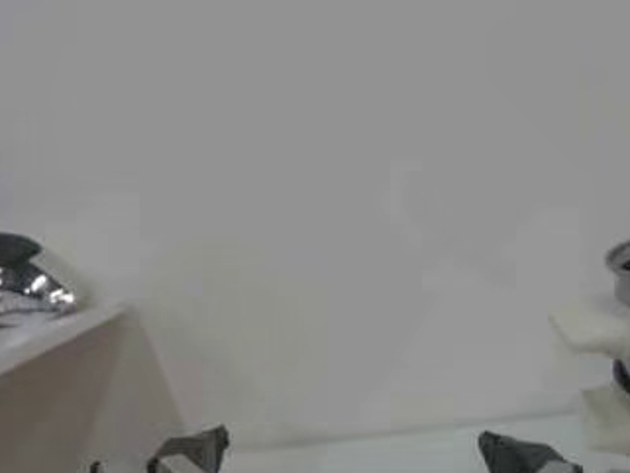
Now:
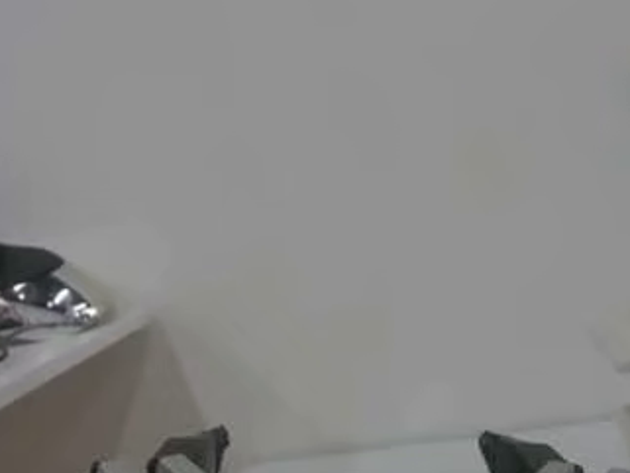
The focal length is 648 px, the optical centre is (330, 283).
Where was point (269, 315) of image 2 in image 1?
[245, 306]
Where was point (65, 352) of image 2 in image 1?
[41, 336]
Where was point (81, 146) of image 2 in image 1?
[62, 135]
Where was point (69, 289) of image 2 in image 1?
[46, 276]
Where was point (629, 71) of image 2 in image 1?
[596, 79]
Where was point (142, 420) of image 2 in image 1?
[115, 409]
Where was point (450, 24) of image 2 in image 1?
[427, 28]
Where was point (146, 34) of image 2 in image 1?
[130, 27]
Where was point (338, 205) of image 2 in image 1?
[315, 200]
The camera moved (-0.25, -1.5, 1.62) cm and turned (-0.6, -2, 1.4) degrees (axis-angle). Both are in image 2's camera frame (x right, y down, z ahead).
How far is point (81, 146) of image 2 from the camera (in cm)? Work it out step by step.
In image 1: (62, 135)
Lens distortion: small
With the camera's turn undone = (62, 135) rotated by (0.6, 2, -1.4) degrees = (84, 136)
Shift in y = 136 - 146 = -10 px
Pixels from centre = 136 - 283 = -147 px
Depth = (focal length * move down - pixels from centre * move ahead) / shift = (648 * (-1.5) - (-147) * 1.62) / (-10) = (-972 - (-238.14)) / (-10) = -733.86 / (-10) = 73.4 cm
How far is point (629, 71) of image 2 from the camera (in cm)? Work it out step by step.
In image 1: (596, 79)
Lens distortion: small
With the camera's turn undone = (596, 79) rotated by (0.6, 2, -1.4) degrees = (619, 62)
Shift in x = 619 - 629 = -10 px
Pixels from centre = 619 - 330 = 289 px
Depth = (focal length * move right - pixels from centre * move ahead) / shift = (648 * (-0.25) - 289 * 1.62) / (-10) = (-162 - 468.18) / (-10) = -630.18 / (-10) = 63.0 cm
